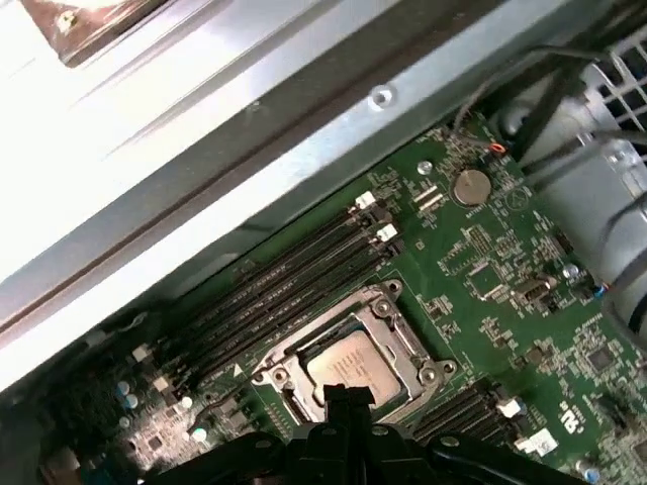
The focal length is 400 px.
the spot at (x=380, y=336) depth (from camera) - 222 mm
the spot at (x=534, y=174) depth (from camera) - 238 mm
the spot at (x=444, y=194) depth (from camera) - 226 mm
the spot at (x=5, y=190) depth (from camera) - 255 mm
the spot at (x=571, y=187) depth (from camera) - 238 mm
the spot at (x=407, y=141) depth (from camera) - 223 mm
